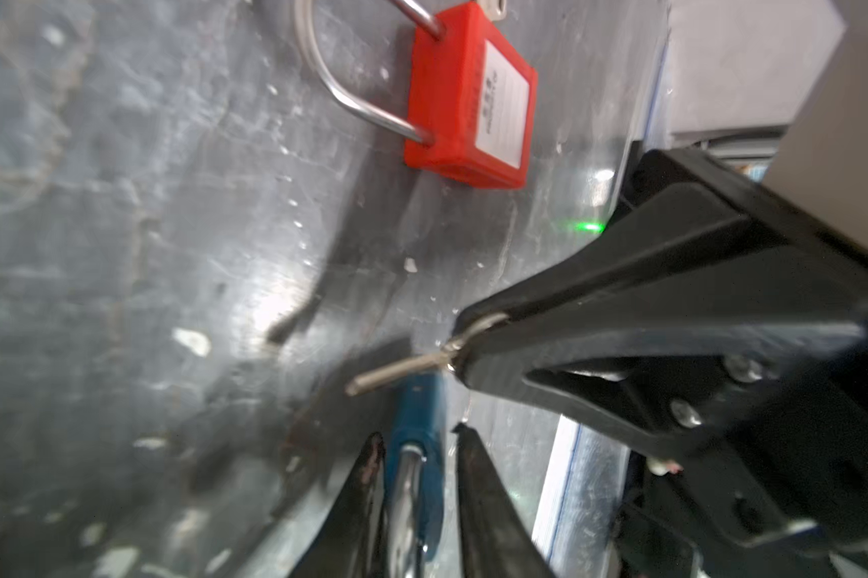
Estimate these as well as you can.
Depth-wise, along the approach, the red padlock at 465,130 lies in front of the fingers by 3.4 centimeters.
From the hand's current position, the white label at 502,109 is to the right.
To be aimed dead at the white label at 502,109, I should move in my camera view up.
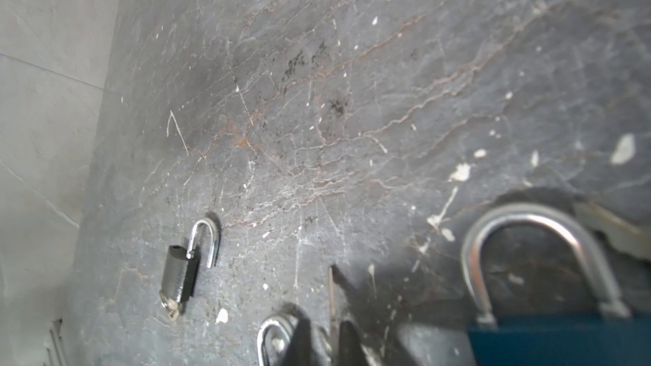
Depth-wise, along the approach, the dark padlock at 280,322 lies in front of the fingers by 2.5 centimeters.
From the hand's current position, the dark padlock at 280,322 is to the left.
